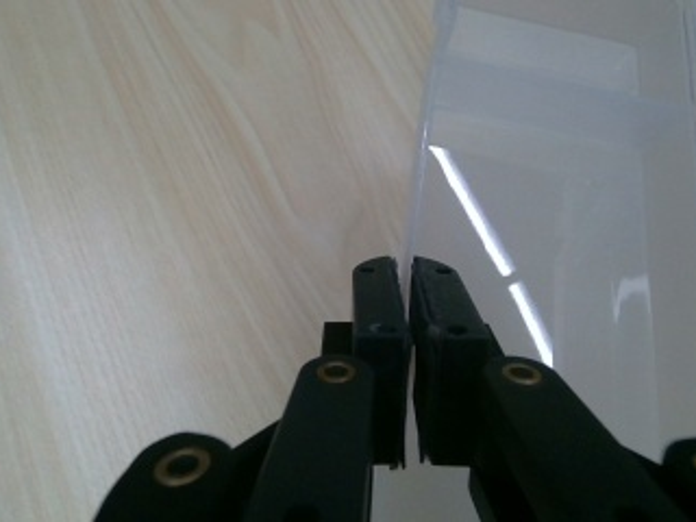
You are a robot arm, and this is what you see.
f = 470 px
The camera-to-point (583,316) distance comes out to 0.179 m.
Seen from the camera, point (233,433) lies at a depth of 0.146 m.
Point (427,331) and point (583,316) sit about 0.128 m from each other.
